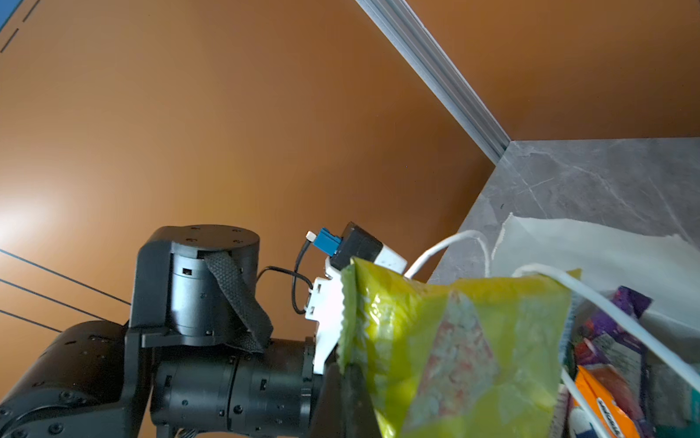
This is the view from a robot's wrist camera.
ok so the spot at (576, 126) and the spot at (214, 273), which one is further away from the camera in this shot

spot at (576, 126)

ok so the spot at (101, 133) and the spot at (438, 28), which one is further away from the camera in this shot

spot at (438, 28)

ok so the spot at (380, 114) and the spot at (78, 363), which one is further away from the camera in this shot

spot at (380, 114)

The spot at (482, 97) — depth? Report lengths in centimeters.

59.9

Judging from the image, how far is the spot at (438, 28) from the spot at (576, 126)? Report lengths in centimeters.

29.0

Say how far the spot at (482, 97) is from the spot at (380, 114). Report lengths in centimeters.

21.5

